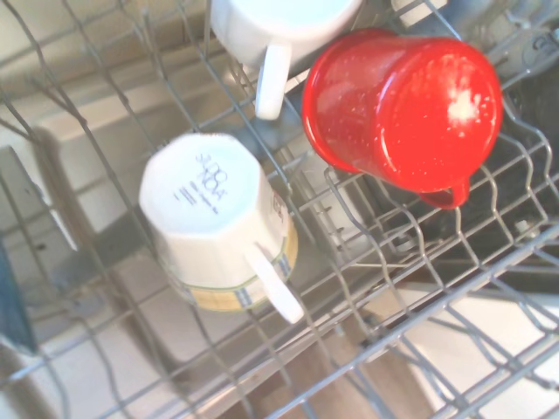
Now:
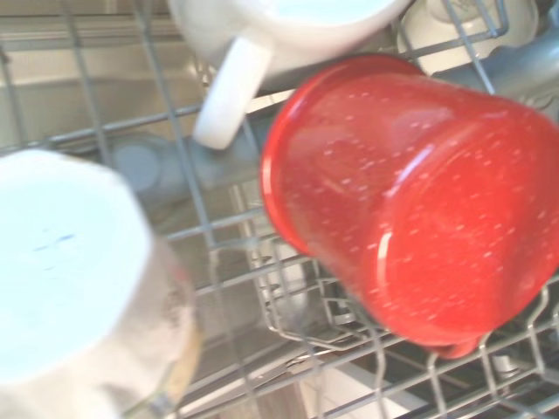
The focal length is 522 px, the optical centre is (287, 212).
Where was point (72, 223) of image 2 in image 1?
[220, 165]
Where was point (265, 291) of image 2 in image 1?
[333, 236]
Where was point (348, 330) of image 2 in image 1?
[409, 253]
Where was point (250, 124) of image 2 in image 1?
[288, 99]
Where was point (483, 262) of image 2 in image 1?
[447, 134]
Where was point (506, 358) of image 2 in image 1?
[524, 221]
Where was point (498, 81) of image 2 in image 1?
[453, 20]
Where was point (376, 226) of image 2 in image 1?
[375, 127]
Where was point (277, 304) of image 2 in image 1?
[348, 246]
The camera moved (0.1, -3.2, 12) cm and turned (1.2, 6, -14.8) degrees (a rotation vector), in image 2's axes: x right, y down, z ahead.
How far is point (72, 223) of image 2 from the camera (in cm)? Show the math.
Match in image 1: (220, 165)
Lens distortion: small
Without the rotation = (220, 165) rotated by (-1.2, -6, 14.8) degrees = (177, 152)
Shift in x = 177 - 72 = 105 px
Pixels from centre = 177 - 287 = -110 px
Depth = (focal length * move right - pixels from centre * move ahead) / shift = (522 * 0.1 - (-110) * 12) / 105 = (52.2 - (-1320)) / 105 = 1372.2 / 105 = 13.1 cm
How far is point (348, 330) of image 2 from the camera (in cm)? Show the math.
Match in image 1: (409, 253)
Lens distortion: small
Without the rotation = (409, 253) rotated by (-1.2, -6, 14.8) degrees = (338, 286)
Shift in y = 286 - 330 = -44 px
Pixels from centre = 286 - 212 = 74 px
Depth = (focal length * move down - pixels from centre * move ahead) / shift = (522 * (-3.2) - 74 * 12) / (-44) = (-1670.4 - 888) / (-44) = -2558.4 / (-44) = 58.1 cm
